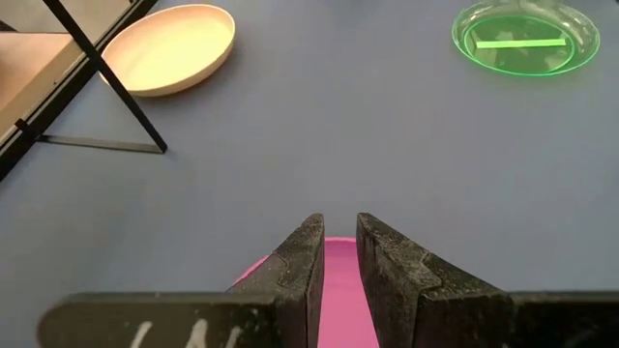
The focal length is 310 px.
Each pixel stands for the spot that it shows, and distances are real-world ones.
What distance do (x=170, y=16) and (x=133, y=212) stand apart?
0.34m

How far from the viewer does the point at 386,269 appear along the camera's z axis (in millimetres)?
75

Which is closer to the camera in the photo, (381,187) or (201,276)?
(201,276)

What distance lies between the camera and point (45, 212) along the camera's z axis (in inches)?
13.44

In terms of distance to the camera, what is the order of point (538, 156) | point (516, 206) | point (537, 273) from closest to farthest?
1. point (537, 273)
2. point (516, 206)
3. point (538, 156)

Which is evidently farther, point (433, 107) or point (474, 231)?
point (433, 107)

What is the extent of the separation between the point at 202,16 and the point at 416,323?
0.54 meters

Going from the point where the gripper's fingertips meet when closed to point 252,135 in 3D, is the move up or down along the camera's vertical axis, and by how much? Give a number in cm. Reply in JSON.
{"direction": "up", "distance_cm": 6.7}

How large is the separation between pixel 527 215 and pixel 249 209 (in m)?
0.25

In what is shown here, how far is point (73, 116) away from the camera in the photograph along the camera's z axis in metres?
0.43

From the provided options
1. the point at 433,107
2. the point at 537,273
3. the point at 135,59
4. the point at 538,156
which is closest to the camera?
the point at 537,273

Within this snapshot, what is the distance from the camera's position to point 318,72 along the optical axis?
0.41 m

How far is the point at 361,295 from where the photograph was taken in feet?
0.81

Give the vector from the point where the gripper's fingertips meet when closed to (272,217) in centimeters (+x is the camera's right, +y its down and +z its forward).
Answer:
(-4.8, 1.9, 19.0)

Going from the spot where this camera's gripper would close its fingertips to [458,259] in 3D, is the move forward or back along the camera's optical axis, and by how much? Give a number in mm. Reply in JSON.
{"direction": "forward", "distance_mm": 145}

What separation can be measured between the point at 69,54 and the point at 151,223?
163 mm

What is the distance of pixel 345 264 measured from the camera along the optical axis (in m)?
0.26

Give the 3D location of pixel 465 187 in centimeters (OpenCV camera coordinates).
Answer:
(14.3, 0.9, 29.0)

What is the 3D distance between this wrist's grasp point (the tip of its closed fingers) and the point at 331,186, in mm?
201

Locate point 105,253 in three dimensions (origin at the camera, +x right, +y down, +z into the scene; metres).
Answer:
(-0.201, 0.074, 0.302)

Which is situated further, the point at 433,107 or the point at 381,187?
the point at 433,107

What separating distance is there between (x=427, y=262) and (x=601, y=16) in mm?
519

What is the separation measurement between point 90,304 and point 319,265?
2.14 inches

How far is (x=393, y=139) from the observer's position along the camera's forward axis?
13.02 inches

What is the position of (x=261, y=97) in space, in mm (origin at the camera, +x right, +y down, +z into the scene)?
(-64, -102, 396)

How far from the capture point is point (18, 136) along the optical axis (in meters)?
0.39

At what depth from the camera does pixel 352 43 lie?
43.3 centimetres
